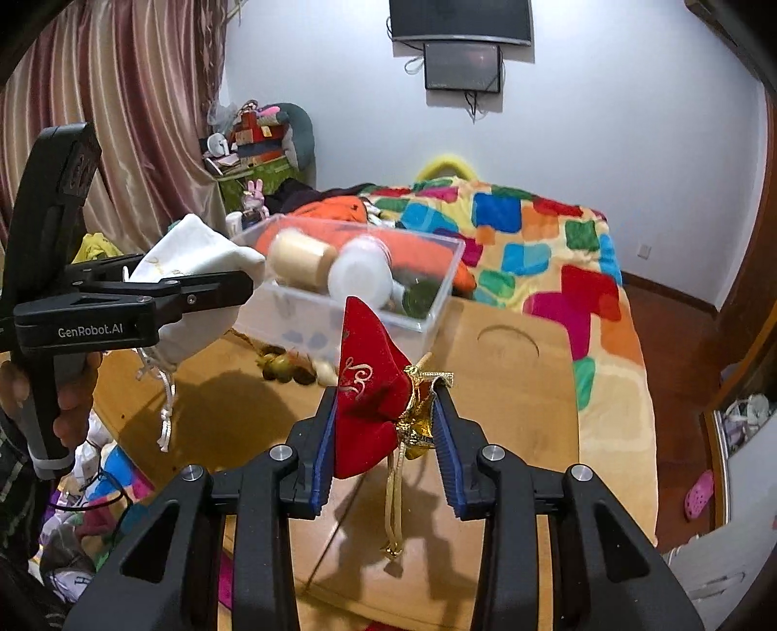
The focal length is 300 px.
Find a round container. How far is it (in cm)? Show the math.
Location: (360, 272)
Endpoints: (332, 265), (391, 276)
Span in the image = √((391 - 332)² + (276 - 265)²) = 60 px
Real span ≈ 6.2 cm
Distance from the camera = focal length × real span / span in the image = 300 × 6.2 / 60 = 31.0 cm
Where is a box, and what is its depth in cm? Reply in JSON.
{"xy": [303, 321], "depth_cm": 24.2}
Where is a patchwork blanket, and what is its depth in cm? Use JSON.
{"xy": [540, 257], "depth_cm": 63.5}
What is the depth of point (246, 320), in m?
0.28
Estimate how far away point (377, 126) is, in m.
1.52
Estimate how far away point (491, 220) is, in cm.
75.9
